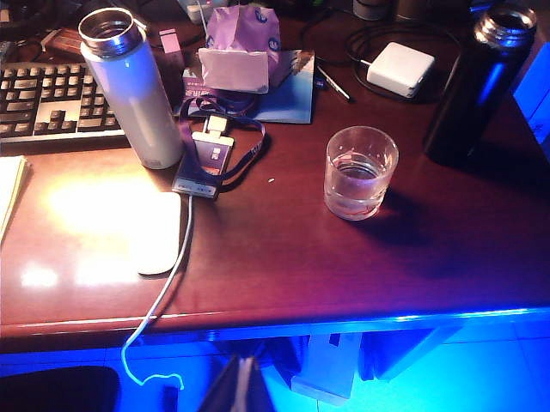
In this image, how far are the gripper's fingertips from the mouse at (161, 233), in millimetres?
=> 411 millimetres
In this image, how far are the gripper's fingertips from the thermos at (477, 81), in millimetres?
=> 428 millimetres
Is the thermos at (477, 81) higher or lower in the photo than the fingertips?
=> higher
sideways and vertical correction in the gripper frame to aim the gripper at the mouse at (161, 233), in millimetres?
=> left: 144 millimetres, then down: 182 millimetres
